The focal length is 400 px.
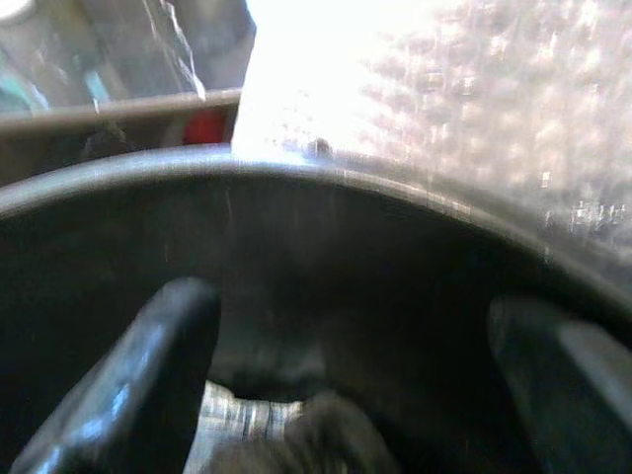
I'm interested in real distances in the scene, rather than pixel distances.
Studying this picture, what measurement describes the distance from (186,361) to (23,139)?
1.034 feet

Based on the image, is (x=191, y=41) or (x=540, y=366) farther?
(x=191, y=41)

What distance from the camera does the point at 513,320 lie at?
3.67 inches

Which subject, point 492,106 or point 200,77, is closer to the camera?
point 492,106

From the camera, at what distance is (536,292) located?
98mm

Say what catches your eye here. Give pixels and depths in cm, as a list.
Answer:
- clothes [297, 445]: 19.1 cm

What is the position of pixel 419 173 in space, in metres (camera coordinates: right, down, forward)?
(0.029, -0.018, 0.116)

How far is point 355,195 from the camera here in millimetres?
117

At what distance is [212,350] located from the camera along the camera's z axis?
9.1cm

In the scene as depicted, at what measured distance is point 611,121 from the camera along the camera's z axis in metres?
0.094

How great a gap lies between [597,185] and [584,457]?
7.0cm

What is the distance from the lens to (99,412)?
57mm

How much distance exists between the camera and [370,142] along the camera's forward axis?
124 millimetres

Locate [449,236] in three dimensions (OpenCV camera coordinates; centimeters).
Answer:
(3.5, 0.0, 10.7)

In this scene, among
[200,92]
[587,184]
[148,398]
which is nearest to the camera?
[148,398]

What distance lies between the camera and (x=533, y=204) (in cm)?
11.3

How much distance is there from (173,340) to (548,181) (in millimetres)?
101

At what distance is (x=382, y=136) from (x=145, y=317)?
82 millimetres
